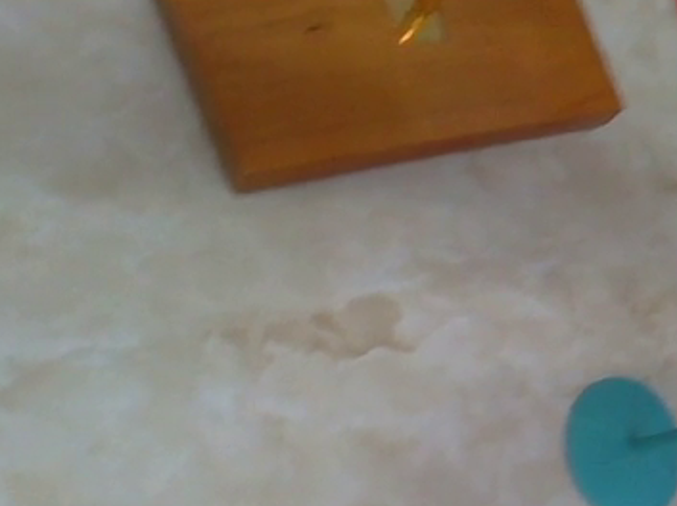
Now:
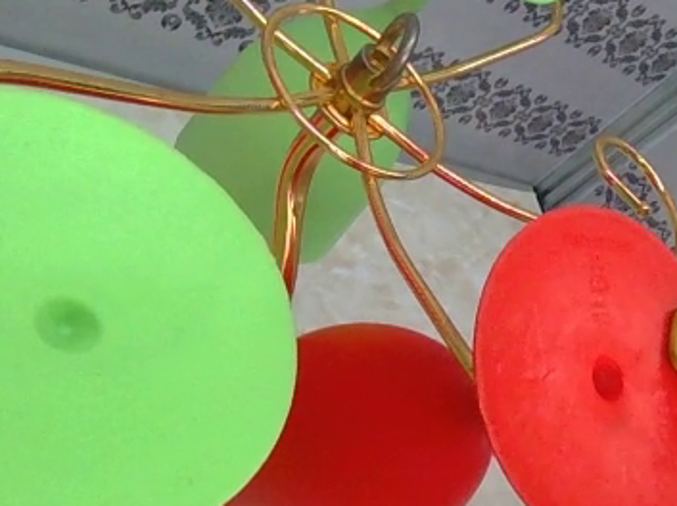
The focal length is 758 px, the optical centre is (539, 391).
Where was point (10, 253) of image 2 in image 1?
out of view
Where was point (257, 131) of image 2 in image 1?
out of view
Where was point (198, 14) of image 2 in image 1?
out of view
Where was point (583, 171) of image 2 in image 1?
out of view
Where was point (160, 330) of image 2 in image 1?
out of view
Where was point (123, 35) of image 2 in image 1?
out of view
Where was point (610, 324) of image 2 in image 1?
out of view
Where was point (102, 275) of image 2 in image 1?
out of view
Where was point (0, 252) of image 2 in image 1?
out of view
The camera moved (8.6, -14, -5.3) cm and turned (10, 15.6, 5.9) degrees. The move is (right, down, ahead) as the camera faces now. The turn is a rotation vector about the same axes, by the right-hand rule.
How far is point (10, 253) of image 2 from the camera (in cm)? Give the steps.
Match in image 1: out of view, so can't triangulate
Depth ≈ 11.2 cm
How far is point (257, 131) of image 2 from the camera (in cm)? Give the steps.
Match in image 1: out of view, so can't triangulate
Depth ≈ 29.7 cm
